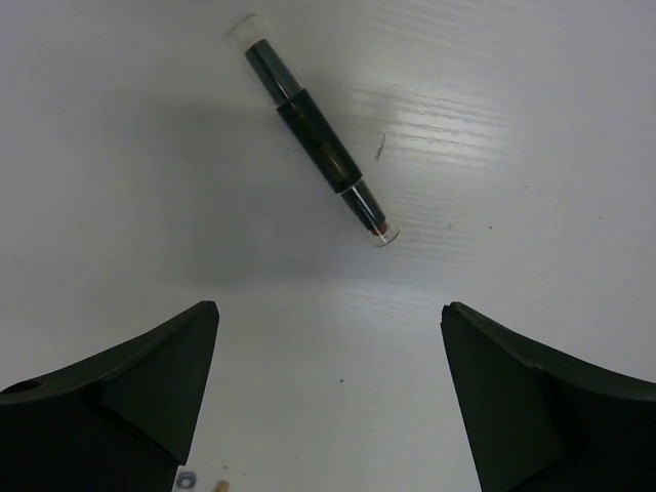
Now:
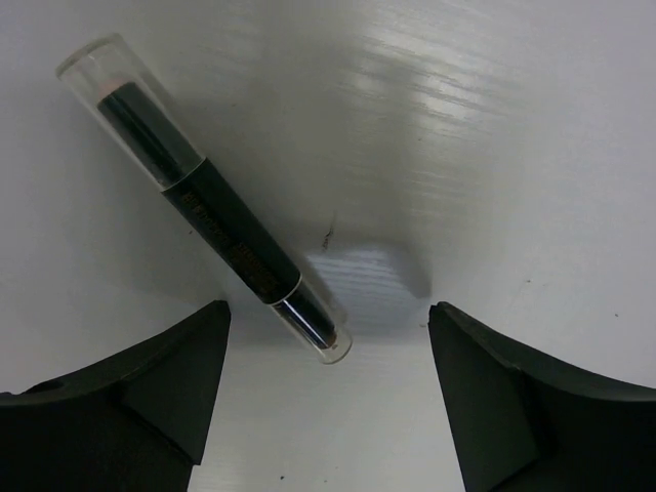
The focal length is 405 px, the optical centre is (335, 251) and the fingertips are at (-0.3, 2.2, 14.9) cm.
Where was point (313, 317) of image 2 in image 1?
[371, 205]
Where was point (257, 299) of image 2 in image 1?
[331, 191]
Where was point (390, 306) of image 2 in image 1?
[425, 209]
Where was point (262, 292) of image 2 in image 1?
[337, 181]
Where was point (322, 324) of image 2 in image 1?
[377, 212]
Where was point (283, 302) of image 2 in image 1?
[351, 189]
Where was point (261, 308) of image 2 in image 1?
[332, 206]
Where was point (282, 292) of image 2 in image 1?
[352, 179]
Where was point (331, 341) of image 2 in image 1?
[383, 230]
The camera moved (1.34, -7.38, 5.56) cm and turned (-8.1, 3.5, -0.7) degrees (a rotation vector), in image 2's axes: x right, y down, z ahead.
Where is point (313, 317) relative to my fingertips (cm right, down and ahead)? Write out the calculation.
In image 1: (371, 205)
Lens distortion: small
With the camera's turn undone = (371, 205) rotated by (8.1, -3.5, 0.7) degrees = (348, 146)
Disparity in y = 146 − 317 = -171 px
Pixels from centre = 146 − 251 = -105 px
Depth = (focal length × move down − pixels from centre × move ahead) / disparity = (405 × (-7.38) − (-105) × 5.56) / (-171) = (-2988.9 − (-583.8)) / (-171) = -2405.1 / (-171) = 14.1 cm
Right of the camera = (x − centre x) × depth / focal length = (313 − 335) × 14.1 / 405 = -0.8 cm
Down from the camera = (y − centre y) × depth / focal length = (317 − 251) × 14.1 / 405 = 2.3 cm
Offset = (right, down, depth) − fingertips = (-0.8, 2.3, 14.1) − (-0.3, 2.2, 14.9) = (-0.5, 0.1, -0.8) cm
If I closed now, would that point be between the fingertips? yes
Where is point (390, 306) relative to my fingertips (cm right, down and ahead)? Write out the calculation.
In image 1: (425, 209)
Lens distortion: small
With the camera's turn undone = (425, 209) rotated by (8.1, -3.5, 0.7) degrees = (402, 152)
Disparity in y = 152 − 306 = -154 px
Pixels from centre = 152 − 251 = -99 px
Depth = (focal length × move down − pixels from centre × move ahead) / disparity = (405 × (-7.38) − (-99) × 5.56) / (-154) = (-2988.9 − (-550.44)) / (-154) = -2438.46 / (-154) = 15.8 cm
Right of the camera = (x − centre x) × depth / focal length = (390 − 335) × 15.8 / 405 = 2.1 cm
Down from the camera = (y − centre y) × depth / focal length = (306 − 251) × 15.8 / 405 = 2.1 cm
Offset = (right, down, depth) − fingertips = (2.1, 2.1, 15.8) − (-0.3, 2.2, 14.9) = (2.4, -0.1, 0.9) cm
If I closed now, would that point be between the fingertips? maybe
